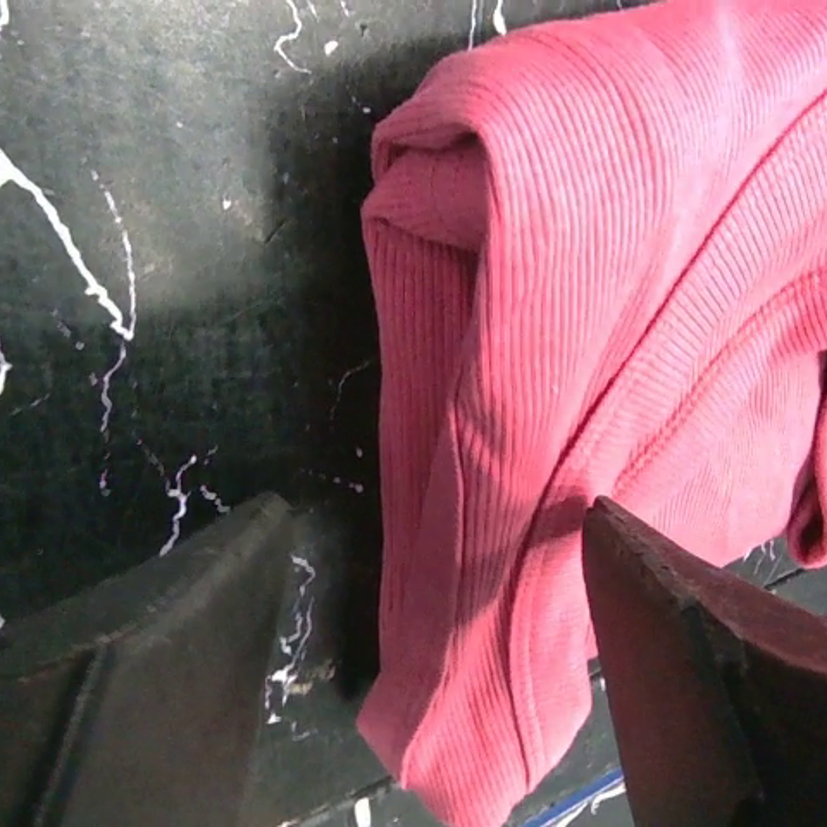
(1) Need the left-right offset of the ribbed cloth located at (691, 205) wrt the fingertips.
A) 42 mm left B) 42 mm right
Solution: B)
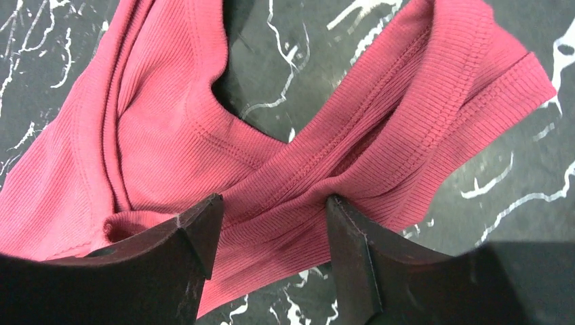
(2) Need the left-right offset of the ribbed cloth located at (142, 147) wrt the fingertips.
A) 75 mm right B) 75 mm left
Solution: B)
